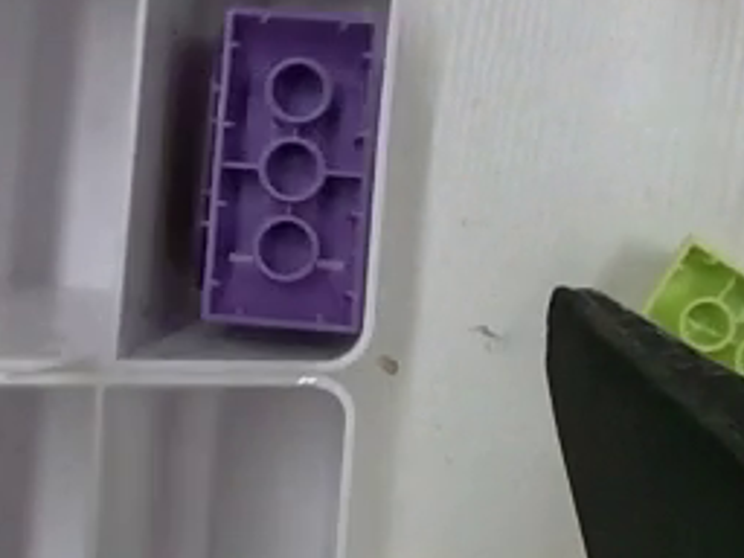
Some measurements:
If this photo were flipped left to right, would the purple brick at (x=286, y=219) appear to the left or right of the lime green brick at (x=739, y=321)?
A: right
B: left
A: right
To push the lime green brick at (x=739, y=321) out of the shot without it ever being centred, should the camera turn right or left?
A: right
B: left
B: left
